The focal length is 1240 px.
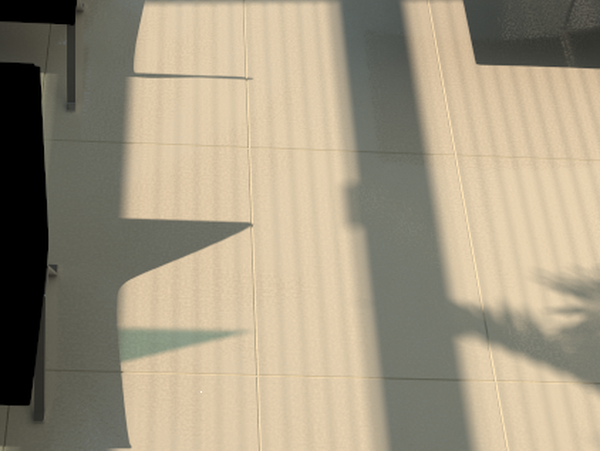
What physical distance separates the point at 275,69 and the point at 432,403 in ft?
5.86

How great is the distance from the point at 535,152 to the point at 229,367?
1685 millimetres

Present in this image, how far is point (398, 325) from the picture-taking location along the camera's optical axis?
4.39 meters

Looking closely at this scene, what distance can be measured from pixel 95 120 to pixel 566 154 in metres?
1.88

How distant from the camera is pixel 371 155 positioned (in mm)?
5008

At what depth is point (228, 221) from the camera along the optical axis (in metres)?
4.67

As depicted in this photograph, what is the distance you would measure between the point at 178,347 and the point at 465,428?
1009mm

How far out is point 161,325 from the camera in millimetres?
4284

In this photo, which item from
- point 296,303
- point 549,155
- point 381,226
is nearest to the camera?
point 296,303

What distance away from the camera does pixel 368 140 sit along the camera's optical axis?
5072 mm

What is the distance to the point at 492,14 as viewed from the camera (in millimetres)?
5738

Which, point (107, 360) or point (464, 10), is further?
point (464, 10)

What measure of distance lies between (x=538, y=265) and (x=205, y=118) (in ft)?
4.71

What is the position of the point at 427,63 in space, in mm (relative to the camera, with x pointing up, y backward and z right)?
(669, -5453, 535)

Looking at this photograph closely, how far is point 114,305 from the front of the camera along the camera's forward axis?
14.2 ft

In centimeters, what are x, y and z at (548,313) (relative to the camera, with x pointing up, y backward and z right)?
(-32, -451, 89)

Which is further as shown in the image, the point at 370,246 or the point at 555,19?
the point at 555,19

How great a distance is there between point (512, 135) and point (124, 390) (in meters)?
2.02

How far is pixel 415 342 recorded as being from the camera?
4349 mm

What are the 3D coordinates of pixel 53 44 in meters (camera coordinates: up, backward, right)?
(0.74, -5.30, -1.03)

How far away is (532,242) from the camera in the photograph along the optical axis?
476 cm

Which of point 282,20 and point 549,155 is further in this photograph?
point 282,20

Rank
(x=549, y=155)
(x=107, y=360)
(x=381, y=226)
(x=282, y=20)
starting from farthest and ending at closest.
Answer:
(x=282, y=20) > (x=549, y=155) > (x=381, y=226) > (x=107, y=360)
